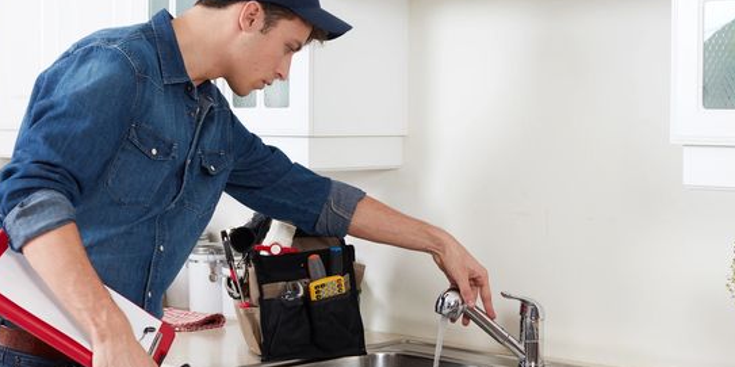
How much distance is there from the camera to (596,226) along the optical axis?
2704 millimetres

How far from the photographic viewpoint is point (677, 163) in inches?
101

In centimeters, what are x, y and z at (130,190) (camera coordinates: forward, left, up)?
(207, 38, -1)

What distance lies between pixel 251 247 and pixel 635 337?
2.97 ft

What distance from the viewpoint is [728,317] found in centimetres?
251

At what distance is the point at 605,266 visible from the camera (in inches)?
106

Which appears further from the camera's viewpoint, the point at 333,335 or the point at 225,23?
the point at 333,335

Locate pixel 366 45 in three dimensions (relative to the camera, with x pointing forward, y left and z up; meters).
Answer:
(2.91, 0.00, 0.31)

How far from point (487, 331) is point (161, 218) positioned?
31.1 inches

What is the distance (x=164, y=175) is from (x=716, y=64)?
93 centimetres

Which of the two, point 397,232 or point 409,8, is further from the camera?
point 409,8

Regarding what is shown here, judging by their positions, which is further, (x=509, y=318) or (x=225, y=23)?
(x=509, y=318)

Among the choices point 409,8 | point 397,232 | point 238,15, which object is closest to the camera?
point 238,15

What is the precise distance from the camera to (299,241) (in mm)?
2945

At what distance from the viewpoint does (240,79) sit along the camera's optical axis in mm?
2152

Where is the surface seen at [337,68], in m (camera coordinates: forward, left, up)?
(2.84, 0.07, 0.26)

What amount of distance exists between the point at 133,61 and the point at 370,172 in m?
1.17

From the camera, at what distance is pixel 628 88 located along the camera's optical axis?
264cm

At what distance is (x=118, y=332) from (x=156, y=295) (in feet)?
1.30

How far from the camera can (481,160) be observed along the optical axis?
2.90 m

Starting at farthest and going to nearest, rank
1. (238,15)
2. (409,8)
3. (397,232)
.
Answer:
(409,8)
(397,232)
(238,15)

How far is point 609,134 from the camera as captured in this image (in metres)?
2.67

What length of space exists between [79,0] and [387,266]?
110cm
